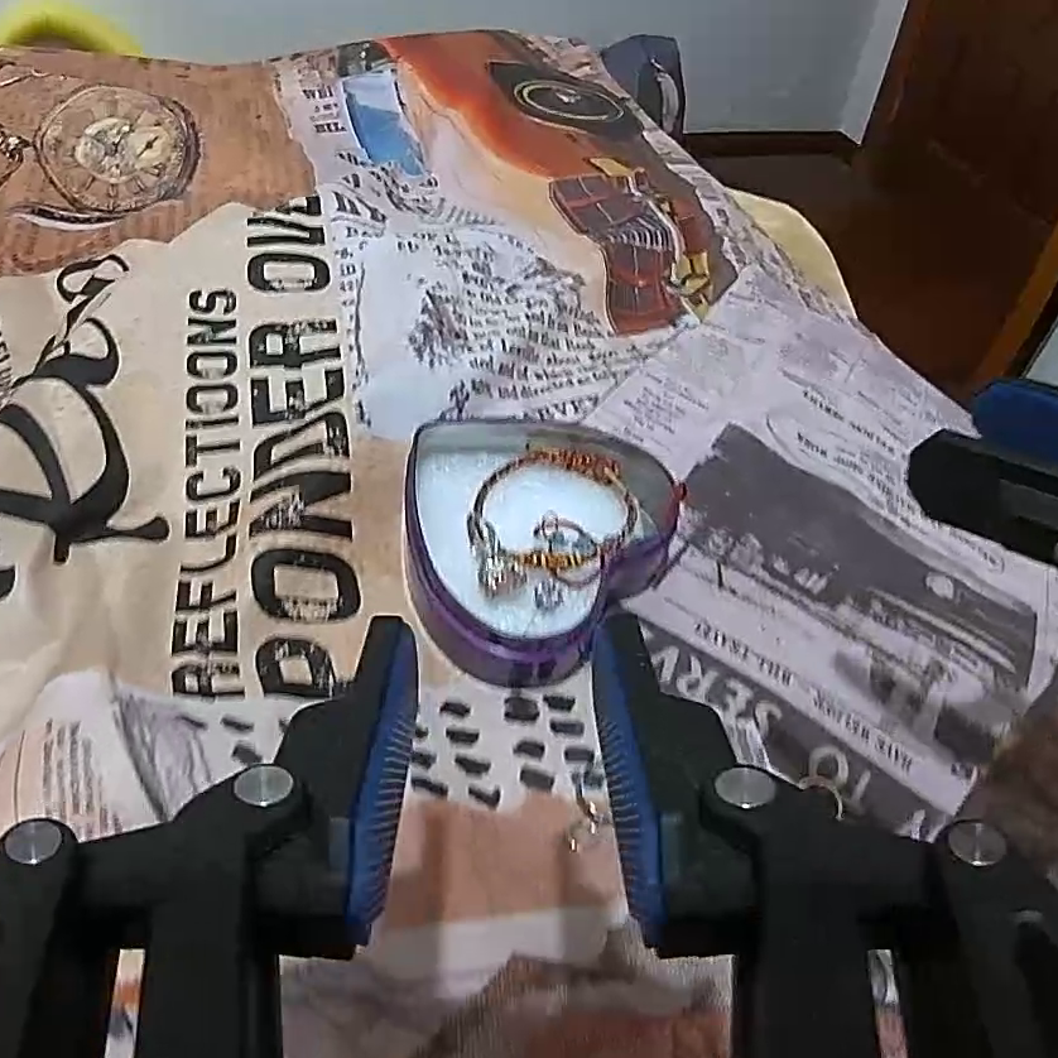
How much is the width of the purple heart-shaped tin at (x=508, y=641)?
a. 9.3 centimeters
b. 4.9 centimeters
a
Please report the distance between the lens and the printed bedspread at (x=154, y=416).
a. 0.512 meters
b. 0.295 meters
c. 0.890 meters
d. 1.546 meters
b
